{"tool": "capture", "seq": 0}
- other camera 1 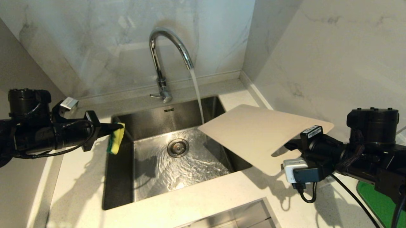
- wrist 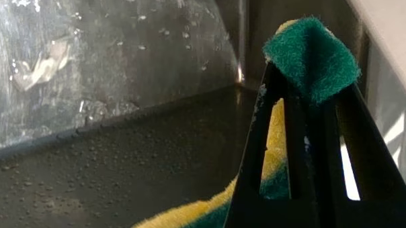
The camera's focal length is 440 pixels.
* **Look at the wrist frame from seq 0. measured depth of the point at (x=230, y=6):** 59.9 cm
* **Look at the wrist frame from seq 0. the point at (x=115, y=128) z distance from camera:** 50.8 cm
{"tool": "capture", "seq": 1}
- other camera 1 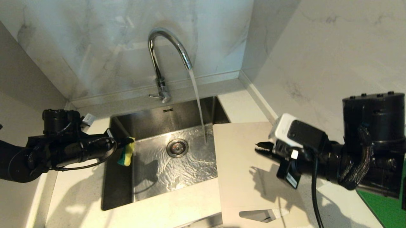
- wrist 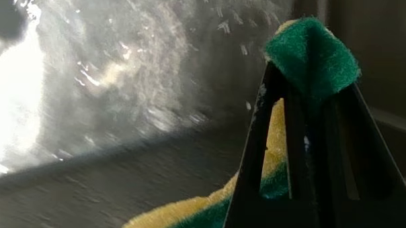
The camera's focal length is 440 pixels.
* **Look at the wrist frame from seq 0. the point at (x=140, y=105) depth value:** 53.8 cm
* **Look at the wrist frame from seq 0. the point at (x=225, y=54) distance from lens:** 61.0 cm
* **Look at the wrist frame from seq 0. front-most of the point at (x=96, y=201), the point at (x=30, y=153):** the point at (x=96, y=201)
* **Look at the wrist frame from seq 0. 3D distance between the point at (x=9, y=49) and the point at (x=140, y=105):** 15.5 cm
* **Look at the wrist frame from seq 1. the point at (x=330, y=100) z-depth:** 10.4 cm
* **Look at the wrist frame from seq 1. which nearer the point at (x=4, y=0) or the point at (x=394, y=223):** the point at (x=394, y=223)
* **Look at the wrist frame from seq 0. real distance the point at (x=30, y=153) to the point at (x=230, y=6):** 30.8 cm
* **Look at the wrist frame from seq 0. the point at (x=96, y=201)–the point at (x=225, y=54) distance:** 29.6 cm
